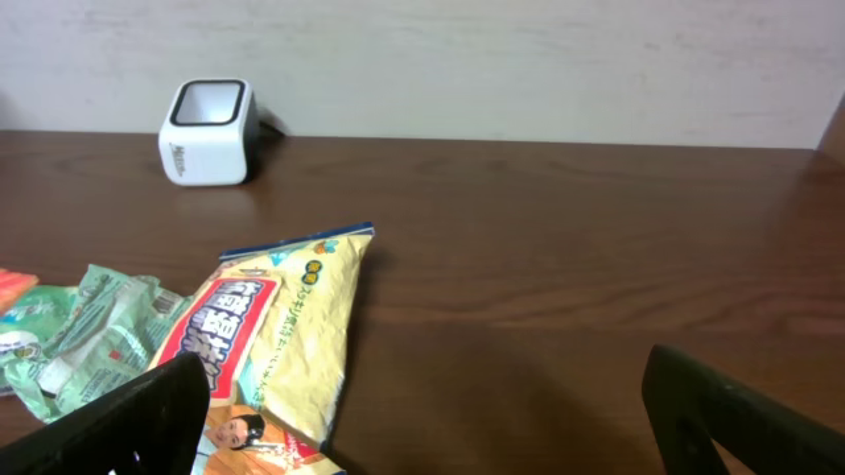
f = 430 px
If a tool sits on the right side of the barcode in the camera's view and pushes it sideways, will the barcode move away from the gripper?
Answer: yes
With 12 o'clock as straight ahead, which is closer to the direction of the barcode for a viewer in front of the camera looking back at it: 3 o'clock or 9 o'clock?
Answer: 3 o'clock
